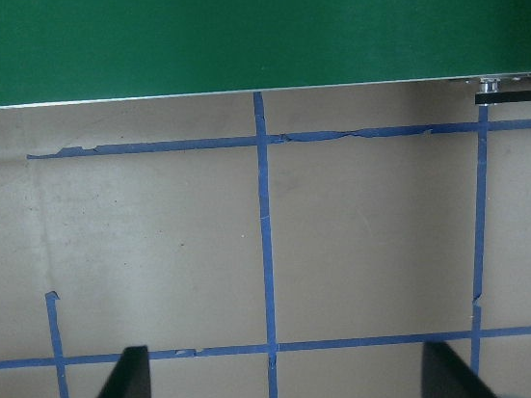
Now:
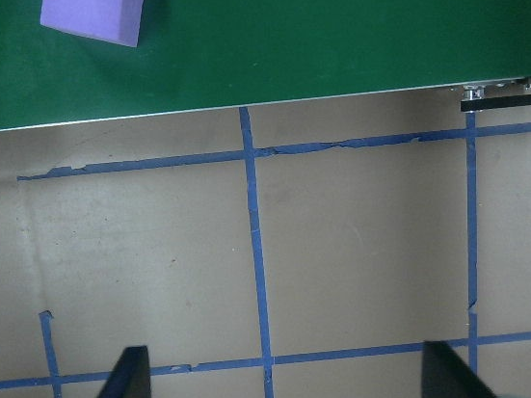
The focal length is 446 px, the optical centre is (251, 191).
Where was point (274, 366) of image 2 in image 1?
[278, 353]
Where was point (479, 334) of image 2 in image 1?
[482, 327]
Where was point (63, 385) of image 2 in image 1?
[67, 367]
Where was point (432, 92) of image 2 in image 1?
[446, 85]
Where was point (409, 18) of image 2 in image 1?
[430, 8]
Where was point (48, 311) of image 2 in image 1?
[54, 292]
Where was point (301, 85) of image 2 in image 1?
[319, 71]
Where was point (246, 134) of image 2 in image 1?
[259, 120]
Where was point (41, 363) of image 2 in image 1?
[46, 344]
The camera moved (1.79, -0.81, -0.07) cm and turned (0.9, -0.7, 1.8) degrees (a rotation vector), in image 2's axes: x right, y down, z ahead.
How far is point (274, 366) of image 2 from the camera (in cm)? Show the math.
Same point in image 1: (278, 353)
Lens distortion: small
With the camera's turn undone = (278, 353) rotated by (-0.9, 0.7, -1.8) degrees = (289, 360)
Disparity in x = 289 - 274 = 15 px
Pixels from centre = 289 - 251 = 38 px
Depth = (focal length · move right - pixels from centre · move ahead) / disparity = (446 · 1.79 - 38 · (-0.07)) / 15 = (798.34 - (-2.66)) / 15 = 801 / 15 = 53.4 cm
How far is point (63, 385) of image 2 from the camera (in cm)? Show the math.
Same point in image 1: (67, 367)
Lens distortion: small
With the camera's turn undone = (67, 367) rotated by (-0.9, 0.7, -1.8) degrees = (78, 380)
Disparity in x = 78 - 63 = 15 px
Pixels from centre = 78 - 251 = -173 px
Depth = (focal length · move right - pixels from centre · move ahead) / disparity = (446 · 1.79 - (-173) · (-0.07)) / 15 = (798.34 - 12.11) / 15 = 786.23 / 15 = 52.4 cm
